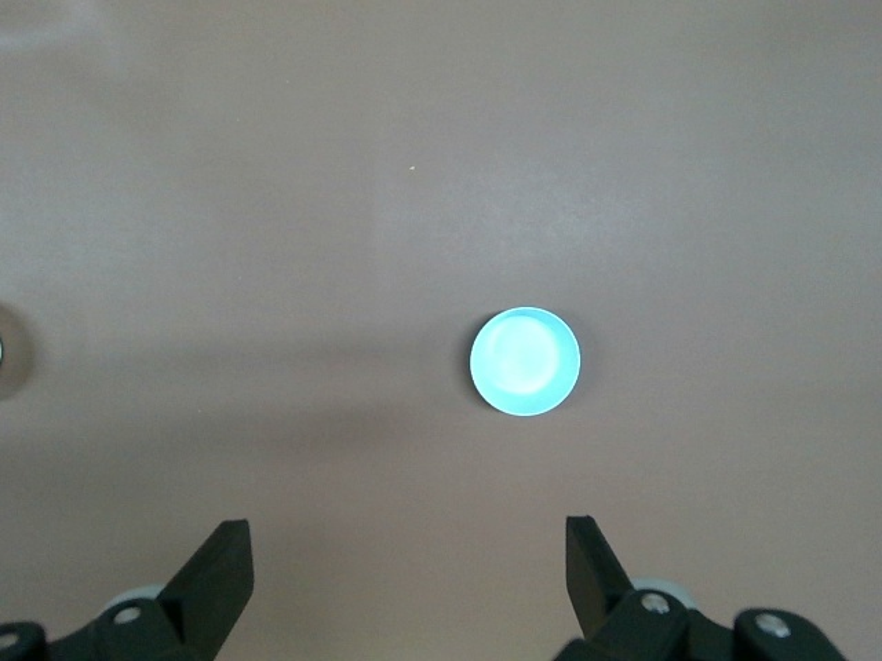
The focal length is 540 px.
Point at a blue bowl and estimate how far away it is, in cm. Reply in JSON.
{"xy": [525, 362], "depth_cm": 61.3}
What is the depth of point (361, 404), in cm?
62.6
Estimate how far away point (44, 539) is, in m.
0.644
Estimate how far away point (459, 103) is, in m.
0.589
